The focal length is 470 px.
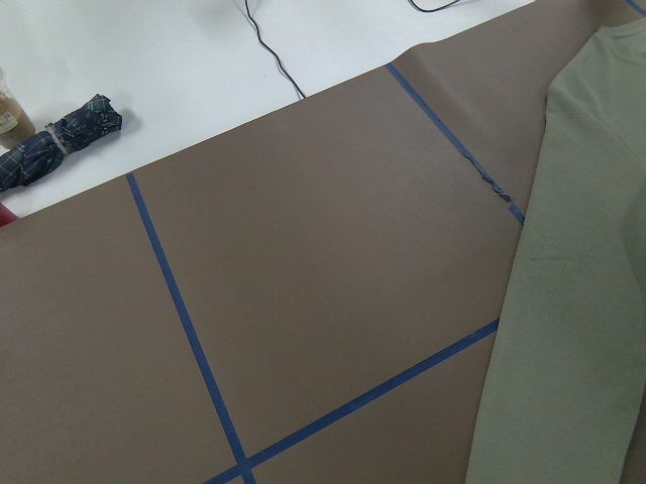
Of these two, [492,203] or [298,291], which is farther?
[492,203]

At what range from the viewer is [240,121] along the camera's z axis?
2.602ft

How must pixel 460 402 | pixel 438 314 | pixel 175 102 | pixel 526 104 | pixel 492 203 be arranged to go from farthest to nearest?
1. pixel 175 102
2. pixel 526 104
3. pixel 492 203
4. pixel 438 314
5. pixel 460 402

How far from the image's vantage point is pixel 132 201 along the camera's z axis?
0.60 meters

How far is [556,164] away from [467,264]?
18.8 centimetres

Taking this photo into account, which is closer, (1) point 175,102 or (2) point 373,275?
(2) point 373,275

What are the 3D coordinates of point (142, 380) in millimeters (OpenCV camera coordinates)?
(-190, 143, 493)

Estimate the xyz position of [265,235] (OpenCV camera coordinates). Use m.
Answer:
(-0.070, -0.011, 0.568)

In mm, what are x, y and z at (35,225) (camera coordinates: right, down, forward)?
(-364, -25, 593)

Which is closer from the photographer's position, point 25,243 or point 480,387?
point 480,387

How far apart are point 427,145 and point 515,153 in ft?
0.37

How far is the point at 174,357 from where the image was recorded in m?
0.50

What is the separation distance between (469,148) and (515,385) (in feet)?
0.99

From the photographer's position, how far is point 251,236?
569mm

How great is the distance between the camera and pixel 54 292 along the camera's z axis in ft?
1.79

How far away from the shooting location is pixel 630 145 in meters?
0.60

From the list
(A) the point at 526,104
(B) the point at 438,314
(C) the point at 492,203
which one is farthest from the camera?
(A) the point at 526,104

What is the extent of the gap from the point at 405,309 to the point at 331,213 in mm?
149

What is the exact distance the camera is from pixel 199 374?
1.615ft

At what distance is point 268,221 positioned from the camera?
57.7cm

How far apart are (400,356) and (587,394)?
186 millimetres

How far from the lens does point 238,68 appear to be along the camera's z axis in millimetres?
855

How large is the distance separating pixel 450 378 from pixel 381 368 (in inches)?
2.78
